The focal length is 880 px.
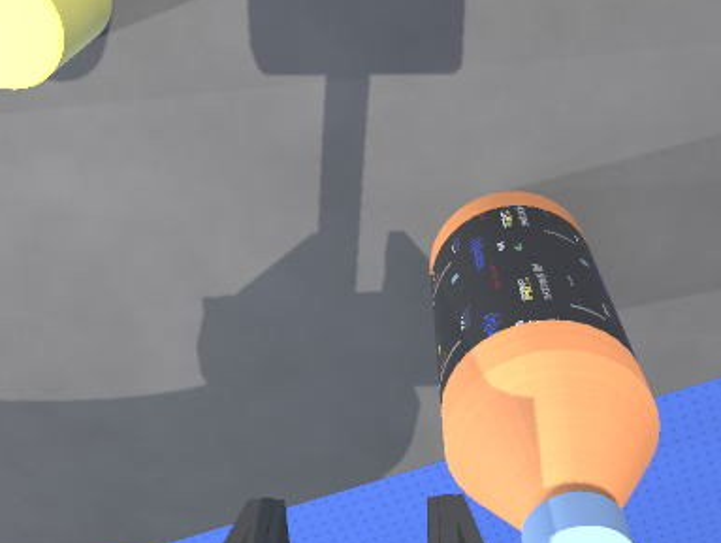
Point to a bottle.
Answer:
(541, 391)

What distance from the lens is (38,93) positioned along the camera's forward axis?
0.36m

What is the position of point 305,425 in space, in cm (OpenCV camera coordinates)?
(-2.7, 7.5, 43.4)

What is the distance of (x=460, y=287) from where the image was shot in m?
0.32

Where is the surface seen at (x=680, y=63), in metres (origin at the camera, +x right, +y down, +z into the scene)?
(0.127, -0.082, 0.344)

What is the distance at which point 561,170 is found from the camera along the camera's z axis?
0.37m

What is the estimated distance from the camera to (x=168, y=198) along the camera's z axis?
0.38 metres

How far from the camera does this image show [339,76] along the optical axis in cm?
35.2

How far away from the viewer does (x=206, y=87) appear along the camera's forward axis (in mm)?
356

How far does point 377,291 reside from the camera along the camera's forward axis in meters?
0.40

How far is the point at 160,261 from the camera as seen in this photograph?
0.39 metres

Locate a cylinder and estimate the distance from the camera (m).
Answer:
[23,12], 0.287 m
